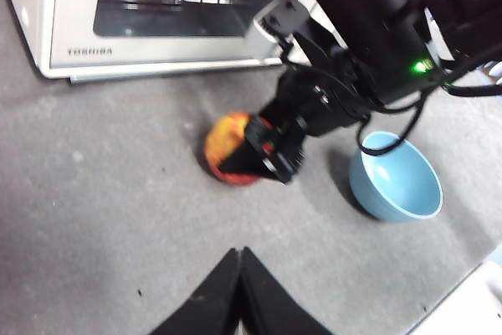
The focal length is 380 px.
What's the forward offset of the apple from the fingertips along the tool axis?
[1] 0.92 meters [2] 0.48 meters [3] 0.25 meters
3
Is the apple sitting left or right of the fingertips?
[1] right [2] left
2
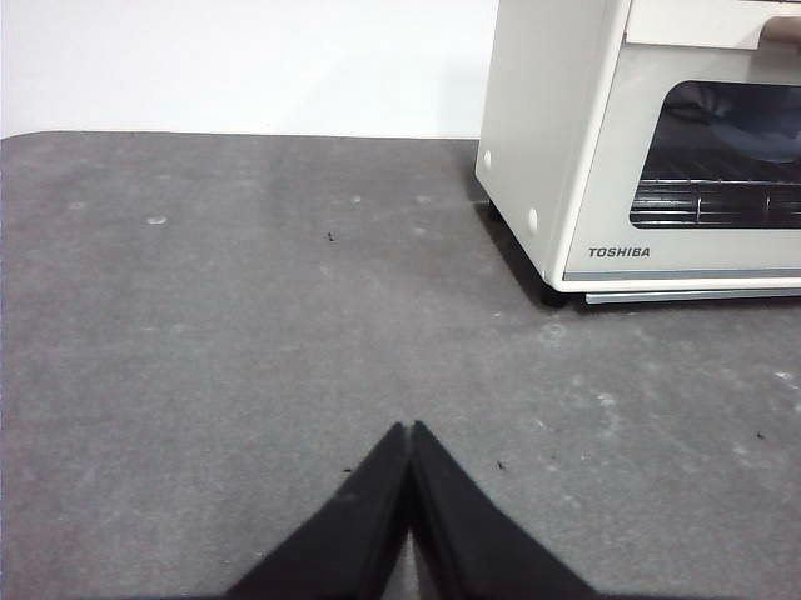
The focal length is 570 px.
What's the forward offset of the oven at (626, 139) from the fingertips along the tool axis?
[1] 0.23 meters [2] 0.49 meters
1
Is the oven at (626, 139) sitting left or right of the fingertips?
[1] left [2] right
2
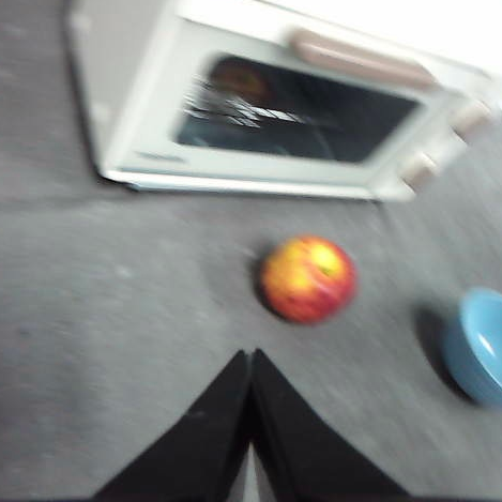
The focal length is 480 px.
What's the forward offset of the red apple from the fingertips along the tool axis?
[1] 0.06 meters [2] 0.49 meters [3] 0.25 meters [4] 0.13 meters
3
Is the red apple sitting left or right of the fingertips?
[1] right [2] left
1
